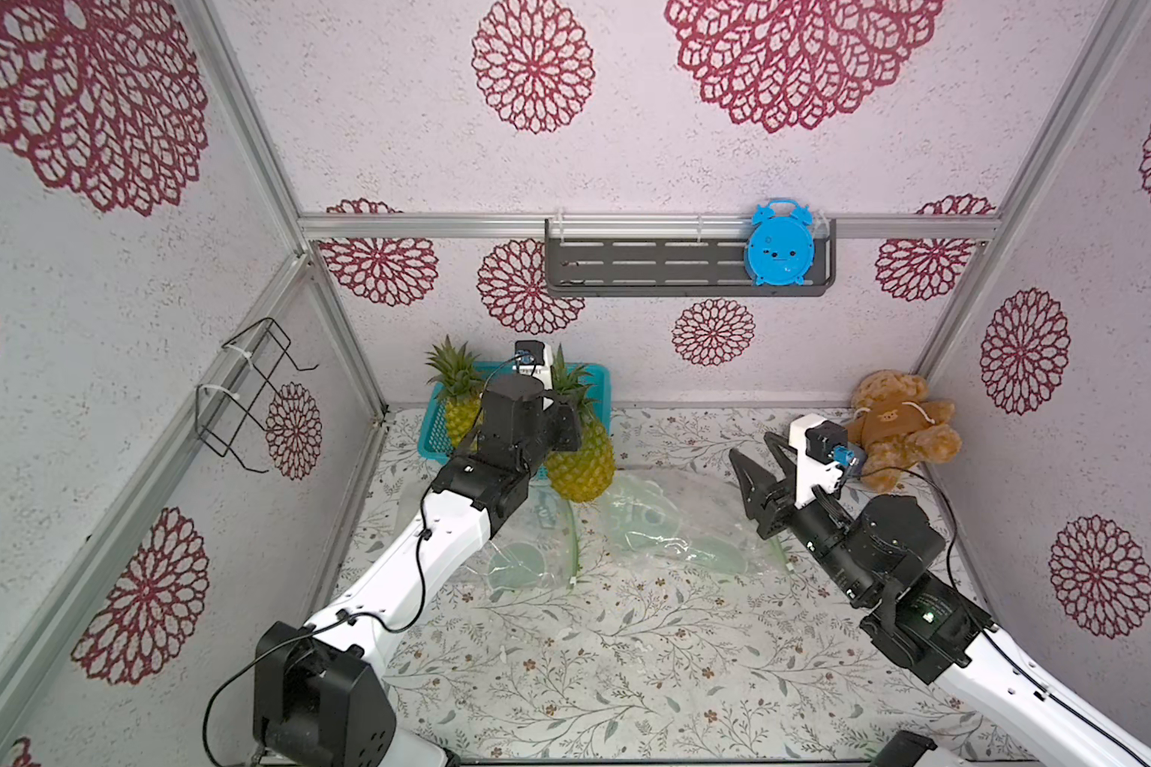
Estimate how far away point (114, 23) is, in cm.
62.1
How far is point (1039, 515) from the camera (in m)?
0.910
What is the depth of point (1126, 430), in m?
0.754
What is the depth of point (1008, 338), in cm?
97.2
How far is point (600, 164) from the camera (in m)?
0.885
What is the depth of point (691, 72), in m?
0.790
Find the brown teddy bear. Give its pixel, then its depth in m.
(903, 429), 1.075 m
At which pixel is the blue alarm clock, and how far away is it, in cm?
(781, 246), 90.2 cm
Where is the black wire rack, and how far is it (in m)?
(217, 411), 0.734 m
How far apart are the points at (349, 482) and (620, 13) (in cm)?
95.4
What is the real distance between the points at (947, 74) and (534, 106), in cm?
59.2
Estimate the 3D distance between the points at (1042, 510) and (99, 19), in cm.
139.4
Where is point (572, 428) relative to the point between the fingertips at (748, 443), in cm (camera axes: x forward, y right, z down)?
6.3, -21.0, -2.1
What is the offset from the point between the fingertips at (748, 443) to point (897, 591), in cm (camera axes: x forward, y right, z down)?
-15.3, 9.7, 13.7
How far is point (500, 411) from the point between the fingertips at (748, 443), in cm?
28.5
